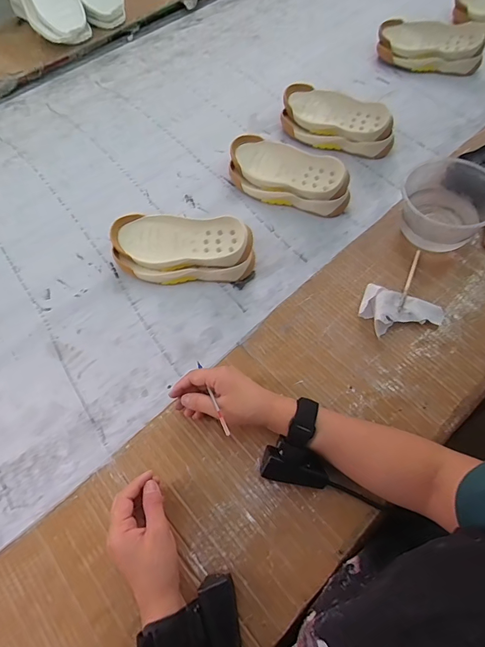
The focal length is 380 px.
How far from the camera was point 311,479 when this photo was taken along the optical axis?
1.339 feet

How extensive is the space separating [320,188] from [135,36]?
713 millimetres

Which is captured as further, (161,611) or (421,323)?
(421,323)

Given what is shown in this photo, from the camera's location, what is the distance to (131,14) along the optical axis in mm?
943

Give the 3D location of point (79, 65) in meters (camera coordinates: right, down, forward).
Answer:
(-0.394, -0.625, 0.909)

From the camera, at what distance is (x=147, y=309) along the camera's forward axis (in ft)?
1.91

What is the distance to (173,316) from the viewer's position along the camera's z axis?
57.3cm

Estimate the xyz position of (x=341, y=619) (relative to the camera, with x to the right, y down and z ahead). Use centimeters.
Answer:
(6.9, 20.8, 26.5)

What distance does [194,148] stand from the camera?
0.76 m

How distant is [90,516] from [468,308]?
55.3 cm

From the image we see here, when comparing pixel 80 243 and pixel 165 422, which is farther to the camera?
pixel 80 243

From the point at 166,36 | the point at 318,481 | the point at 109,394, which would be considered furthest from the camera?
the point at 166,36

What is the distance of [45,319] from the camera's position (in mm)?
587

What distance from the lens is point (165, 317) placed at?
0.57 meters

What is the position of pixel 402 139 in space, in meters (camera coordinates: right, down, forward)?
(0.320, -0.368, 0.751)

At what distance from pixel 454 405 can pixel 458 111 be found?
25.56 inches

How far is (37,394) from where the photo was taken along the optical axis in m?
0.53

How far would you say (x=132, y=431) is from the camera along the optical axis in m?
0.50

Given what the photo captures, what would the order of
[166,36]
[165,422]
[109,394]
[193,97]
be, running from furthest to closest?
[166,36], [193,97], [109,394], [165,422]

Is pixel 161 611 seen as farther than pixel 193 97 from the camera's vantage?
No

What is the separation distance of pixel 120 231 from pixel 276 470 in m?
0.44

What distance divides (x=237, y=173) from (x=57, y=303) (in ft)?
1.26

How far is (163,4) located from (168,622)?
1.26 metres
